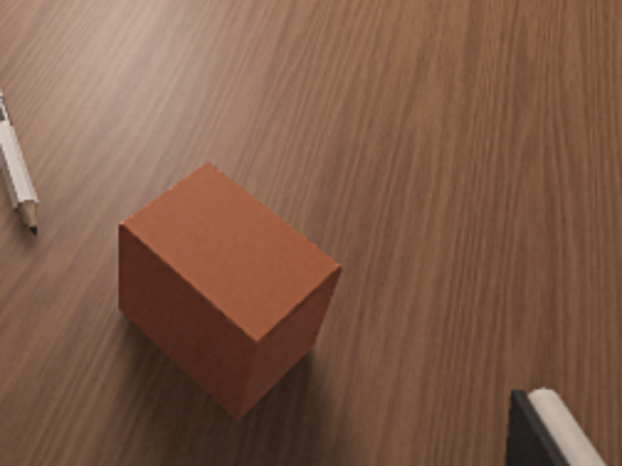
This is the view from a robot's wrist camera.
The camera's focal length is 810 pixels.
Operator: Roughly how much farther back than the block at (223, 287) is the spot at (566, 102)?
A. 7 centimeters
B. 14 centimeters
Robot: B
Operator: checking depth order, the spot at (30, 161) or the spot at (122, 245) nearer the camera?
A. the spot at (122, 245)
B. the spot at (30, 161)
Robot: A
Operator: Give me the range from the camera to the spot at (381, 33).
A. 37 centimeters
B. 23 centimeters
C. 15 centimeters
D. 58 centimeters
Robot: A
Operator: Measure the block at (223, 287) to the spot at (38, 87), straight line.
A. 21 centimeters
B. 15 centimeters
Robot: B
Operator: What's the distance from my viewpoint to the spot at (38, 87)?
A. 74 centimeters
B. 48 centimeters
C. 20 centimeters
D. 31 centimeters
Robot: D
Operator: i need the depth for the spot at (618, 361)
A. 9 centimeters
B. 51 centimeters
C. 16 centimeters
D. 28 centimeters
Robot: D
